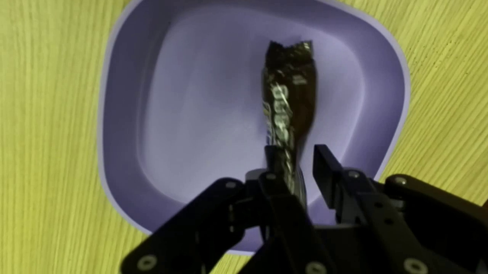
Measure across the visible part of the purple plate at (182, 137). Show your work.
True span ≈ 18.6 cm
Edges: (98, 116), (405, 116)
Span in the image = 405 - 98 = 307 px
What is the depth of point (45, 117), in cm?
19.3
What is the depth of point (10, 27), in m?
0.17
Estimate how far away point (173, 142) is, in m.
0.21
